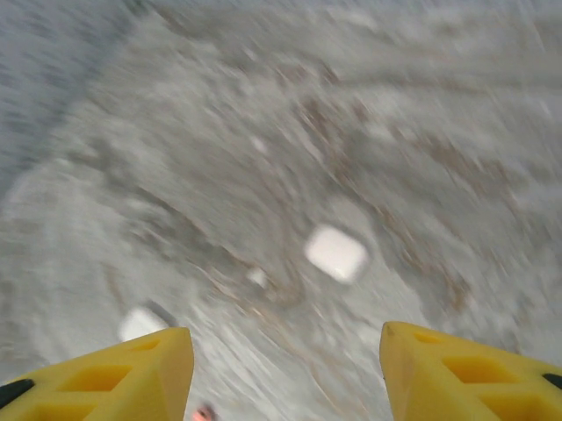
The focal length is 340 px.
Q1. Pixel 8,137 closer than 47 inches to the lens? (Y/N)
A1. Y

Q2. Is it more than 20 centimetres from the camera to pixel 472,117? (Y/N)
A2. Y

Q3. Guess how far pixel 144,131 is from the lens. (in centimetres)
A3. Estimated at 55.2 centimetres.

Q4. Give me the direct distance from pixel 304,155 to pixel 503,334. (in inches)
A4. Roughly 10.8 inches.

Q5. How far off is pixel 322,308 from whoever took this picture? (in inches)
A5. I'd estimate 13.5 inches.

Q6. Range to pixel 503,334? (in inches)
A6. The camera is 11.2 inches from pixel 503,334.

